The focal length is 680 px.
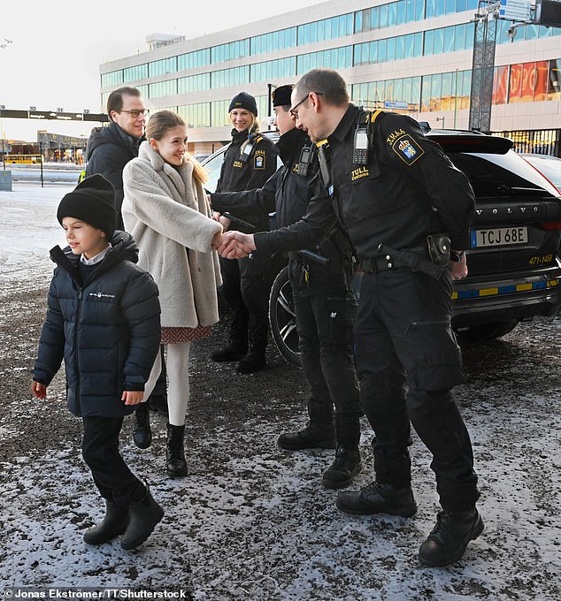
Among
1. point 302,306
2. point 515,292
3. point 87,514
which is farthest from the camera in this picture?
point 515,292

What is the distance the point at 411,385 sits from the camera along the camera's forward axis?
106 inches

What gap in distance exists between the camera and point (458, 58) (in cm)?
5188

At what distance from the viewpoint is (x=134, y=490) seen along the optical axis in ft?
9.01

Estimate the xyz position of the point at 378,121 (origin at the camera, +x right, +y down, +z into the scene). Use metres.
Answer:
(0.39, -0.72, 2.75)

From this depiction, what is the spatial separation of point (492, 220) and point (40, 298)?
5.31 m

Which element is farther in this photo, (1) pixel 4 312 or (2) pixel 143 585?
(1) pixel 4 312

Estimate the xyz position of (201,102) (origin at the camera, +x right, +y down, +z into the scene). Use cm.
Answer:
(-920, -2298, 7919)

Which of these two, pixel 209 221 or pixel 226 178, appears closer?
pixel 209 221

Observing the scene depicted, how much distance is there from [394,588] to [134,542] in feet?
3.37

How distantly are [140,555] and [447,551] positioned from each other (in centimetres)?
120

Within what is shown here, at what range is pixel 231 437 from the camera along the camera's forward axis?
3.91m

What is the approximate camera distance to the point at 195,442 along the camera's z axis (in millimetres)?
3842

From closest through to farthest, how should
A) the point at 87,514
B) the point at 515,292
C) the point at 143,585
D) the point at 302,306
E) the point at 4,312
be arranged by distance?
1. the point at 143,585
2. the point at 87,514
3. the point at 302,306
4. the point at 515,292
5. the point at 4,312

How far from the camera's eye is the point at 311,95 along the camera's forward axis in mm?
2912

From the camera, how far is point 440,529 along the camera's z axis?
267 cm

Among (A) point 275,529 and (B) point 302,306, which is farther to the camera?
(B) point 302,306

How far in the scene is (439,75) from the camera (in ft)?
176

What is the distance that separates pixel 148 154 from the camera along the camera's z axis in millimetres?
3502

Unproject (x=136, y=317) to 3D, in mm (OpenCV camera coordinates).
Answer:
(-552, 66, 2617)

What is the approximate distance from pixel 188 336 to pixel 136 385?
3.35ft

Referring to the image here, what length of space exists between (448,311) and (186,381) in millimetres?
1445

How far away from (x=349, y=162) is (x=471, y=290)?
2144mm
